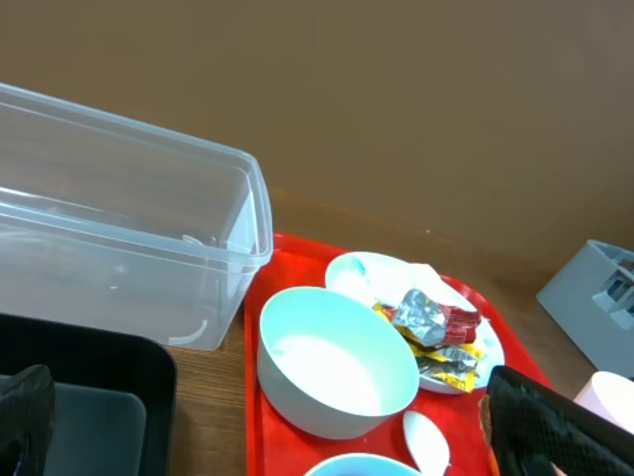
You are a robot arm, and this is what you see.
Is the white spoon on the left or right of the gripper as seen in the photo? Reply in plain English.
Answer: Measured against the claw, the white spoon lies right.
Along the gripper's forward direction, how far do the fingertips have left to the white spoon? Reply in plain English.
Answer: Counting only the direction the gripper points, the white spoon is ahead of the jaw tips by 144mm.
How much higher or lower than the tool line is the white spoon, as seen by the wrist camera? Reply in plain English.
Answer: Relative to where the jaws point in the wrist view, the white spoon is 198mm down.
